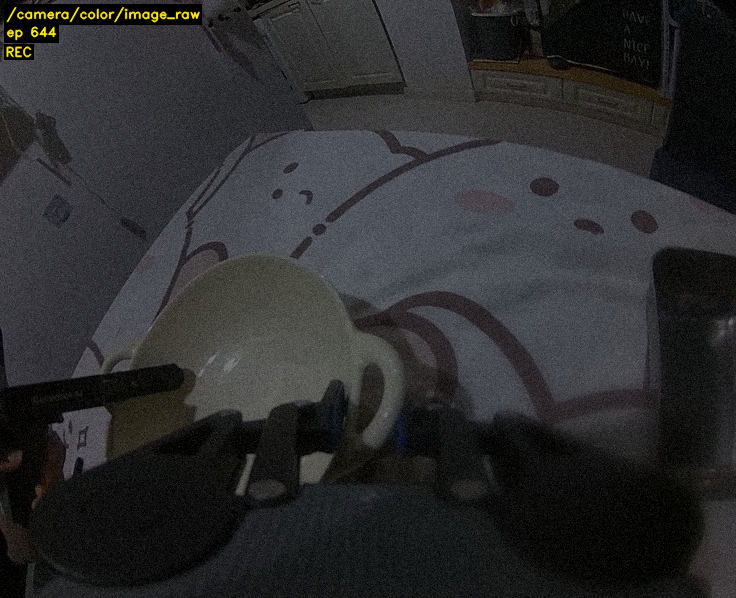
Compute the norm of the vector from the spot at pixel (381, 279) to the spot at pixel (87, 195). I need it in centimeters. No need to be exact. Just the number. 68
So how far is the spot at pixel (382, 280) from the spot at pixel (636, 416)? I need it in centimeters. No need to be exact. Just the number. 19
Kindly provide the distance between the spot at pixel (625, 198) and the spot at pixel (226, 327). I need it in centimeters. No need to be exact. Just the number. 31
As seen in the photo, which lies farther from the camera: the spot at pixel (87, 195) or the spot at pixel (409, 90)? spot at pixel (409, 90)
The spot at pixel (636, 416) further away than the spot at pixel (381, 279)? No.
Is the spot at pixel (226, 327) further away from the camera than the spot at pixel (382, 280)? No.
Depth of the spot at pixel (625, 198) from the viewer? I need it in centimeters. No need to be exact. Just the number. 21
